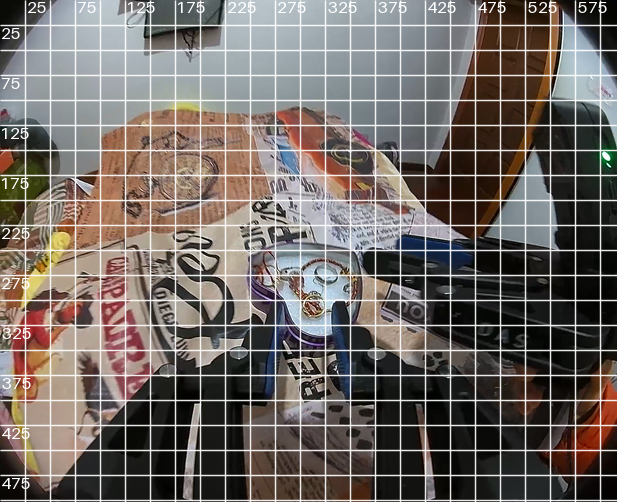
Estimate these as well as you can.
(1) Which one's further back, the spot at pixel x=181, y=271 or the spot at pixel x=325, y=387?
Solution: The spot at pixel x=181, y=271.
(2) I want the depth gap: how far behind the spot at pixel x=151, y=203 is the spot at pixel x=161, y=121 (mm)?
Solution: 73 millimetres.
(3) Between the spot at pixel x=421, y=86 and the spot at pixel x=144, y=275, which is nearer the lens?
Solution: The spot at pixel x=144, y=275.
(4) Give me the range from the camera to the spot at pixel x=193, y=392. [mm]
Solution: 63 millimetres.
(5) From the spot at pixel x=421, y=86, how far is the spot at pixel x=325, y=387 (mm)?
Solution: 1981 millimetres.
